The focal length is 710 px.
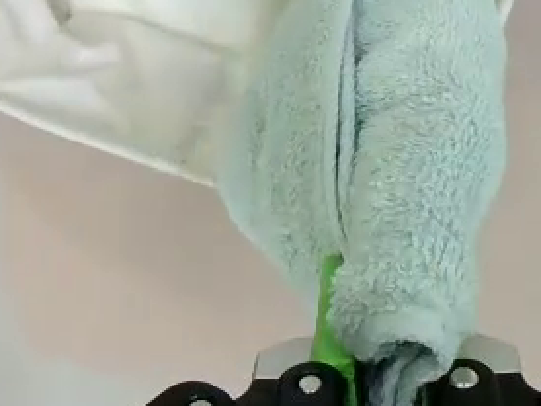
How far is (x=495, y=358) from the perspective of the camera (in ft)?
0.382

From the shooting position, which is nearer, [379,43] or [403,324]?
[403,324]

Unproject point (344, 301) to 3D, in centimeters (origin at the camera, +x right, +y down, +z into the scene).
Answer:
(1.3, 1.8, 12.9)

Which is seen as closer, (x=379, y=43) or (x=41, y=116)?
(x=379, y=43)

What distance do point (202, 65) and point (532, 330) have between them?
0.372m

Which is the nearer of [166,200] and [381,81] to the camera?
[381,81]

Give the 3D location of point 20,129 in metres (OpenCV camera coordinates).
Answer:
(-0.207, -0.055, 0.558)

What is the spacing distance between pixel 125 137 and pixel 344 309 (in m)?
0.299

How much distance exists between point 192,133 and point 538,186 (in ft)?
0.874

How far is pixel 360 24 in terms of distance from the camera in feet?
0.561

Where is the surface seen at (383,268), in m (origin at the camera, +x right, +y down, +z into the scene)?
(0.021, 0.012, 0.129)

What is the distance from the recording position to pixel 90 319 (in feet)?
2.225

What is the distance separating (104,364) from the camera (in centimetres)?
71.9

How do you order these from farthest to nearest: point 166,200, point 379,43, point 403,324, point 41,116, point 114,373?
point 114,373 > point 166,200 > point 41,116 > point 379,43 > point 403,324

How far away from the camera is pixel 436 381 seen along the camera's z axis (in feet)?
0.373

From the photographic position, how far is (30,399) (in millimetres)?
2331

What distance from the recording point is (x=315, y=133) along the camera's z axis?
0.529ft

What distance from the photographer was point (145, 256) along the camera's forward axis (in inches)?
24.21

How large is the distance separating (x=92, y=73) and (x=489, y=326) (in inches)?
15.68

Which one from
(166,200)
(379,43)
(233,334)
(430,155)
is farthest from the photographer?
(233,334)

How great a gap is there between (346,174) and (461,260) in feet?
0.108

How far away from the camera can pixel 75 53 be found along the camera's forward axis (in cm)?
43.8

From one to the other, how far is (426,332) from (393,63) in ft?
0.228
